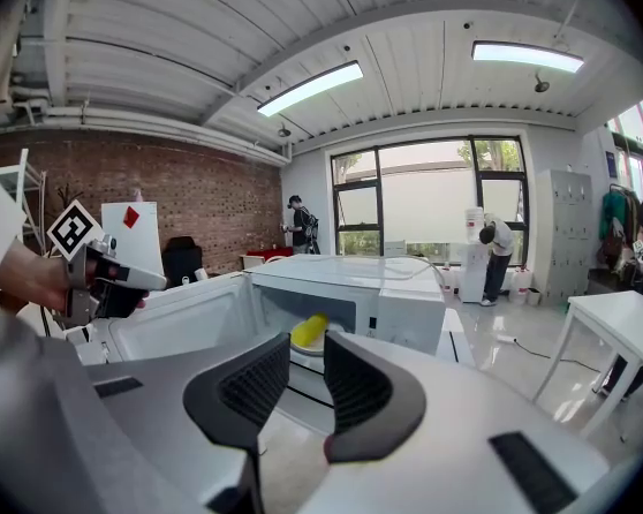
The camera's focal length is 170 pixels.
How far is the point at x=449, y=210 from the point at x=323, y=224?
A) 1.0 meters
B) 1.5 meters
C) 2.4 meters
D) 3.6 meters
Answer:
C
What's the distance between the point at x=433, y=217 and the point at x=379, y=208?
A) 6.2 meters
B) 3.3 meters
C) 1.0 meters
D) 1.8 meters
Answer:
C
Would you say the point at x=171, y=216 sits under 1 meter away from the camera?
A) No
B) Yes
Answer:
A
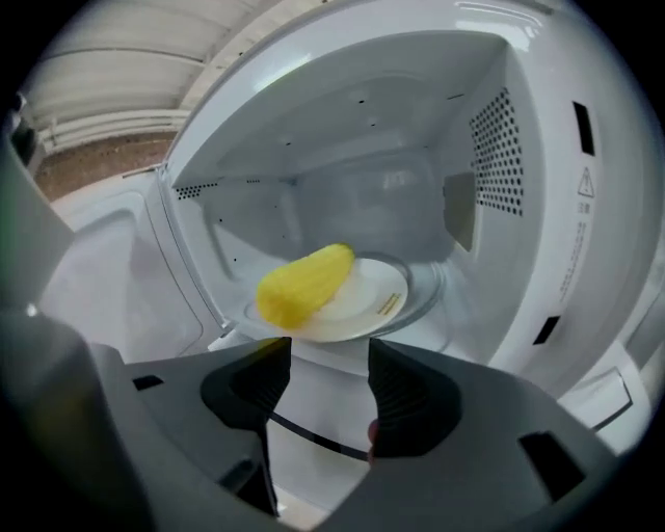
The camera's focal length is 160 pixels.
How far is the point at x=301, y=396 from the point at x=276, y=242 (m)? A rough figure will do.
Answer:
0.3 meters.
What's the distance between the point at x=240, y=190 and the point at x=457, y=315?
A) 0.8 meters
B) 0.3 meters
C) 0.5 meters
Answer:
B
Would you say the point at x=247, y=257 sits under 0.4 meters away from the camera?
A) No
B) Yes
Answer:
B
